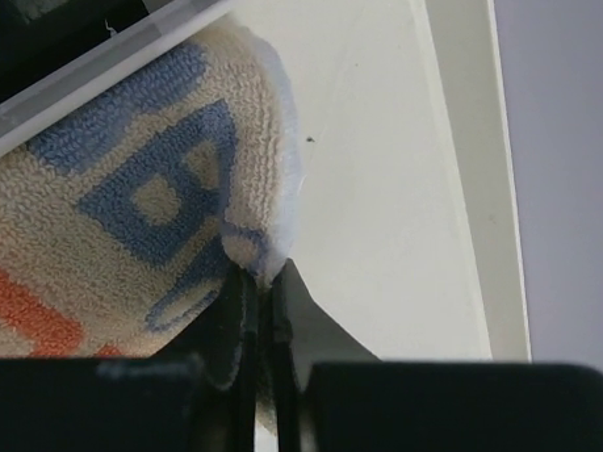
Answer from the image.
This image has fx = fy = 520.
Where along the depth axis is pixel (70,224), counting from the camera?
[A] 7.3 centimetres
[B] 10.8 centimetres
B

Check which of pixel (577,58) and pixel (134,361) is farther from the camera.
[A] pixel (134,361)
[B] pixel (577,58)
B

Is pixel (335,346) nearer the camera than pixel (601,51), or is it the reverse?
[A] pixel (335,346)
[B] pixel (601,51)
A

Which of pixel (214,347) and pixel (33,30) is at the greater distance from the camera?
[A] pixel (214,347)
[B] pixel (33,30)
B

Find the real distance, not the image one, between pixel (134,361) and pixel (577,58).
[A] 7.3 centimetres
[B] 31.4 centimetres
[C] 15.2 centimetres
C

